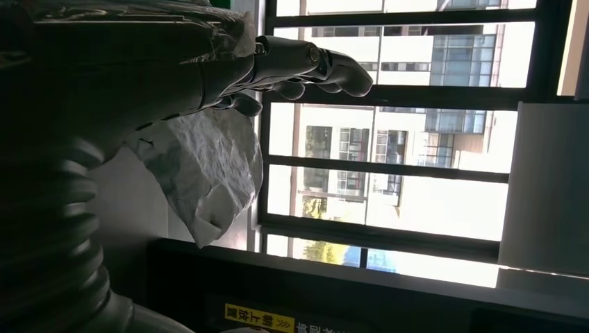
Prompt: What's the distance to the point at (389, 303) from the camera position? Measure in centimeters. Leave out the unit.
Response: 33.6

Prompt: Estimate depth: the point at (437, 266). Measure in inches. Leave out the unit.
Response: 90.1

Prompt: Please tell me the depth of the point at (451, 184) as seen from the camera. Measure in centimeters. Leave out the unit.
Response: 227.4

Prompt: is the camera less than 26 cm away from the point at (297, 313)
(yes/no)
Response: no

